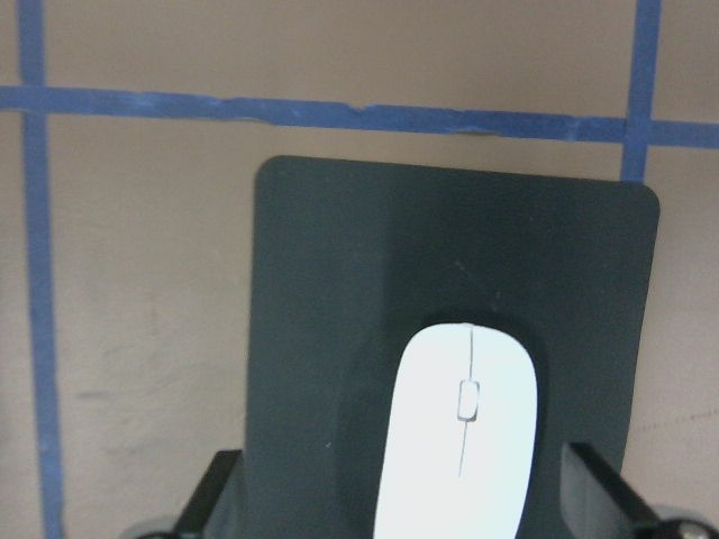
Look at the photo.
Query: Range to the surface at column 347, row 262?
A) 11.9 inches B) 8.3 inches
Result: B
Query: Range to the surface at column 317, row 61?
A) 7.8 inches B) 4.2 inches
Result: A
Query: Range to the surface at column 390, row 160?
A) 4.7 inches B) 8.1 inches
Result: B
Query: Range to the surface at column 79, row 467?
A) 18.4 inches B) 8.8 inches
Result: B
Query: Range to the surface at column 393, row 135?
A) 4.9 inches B) 8.0 inches
Result: B
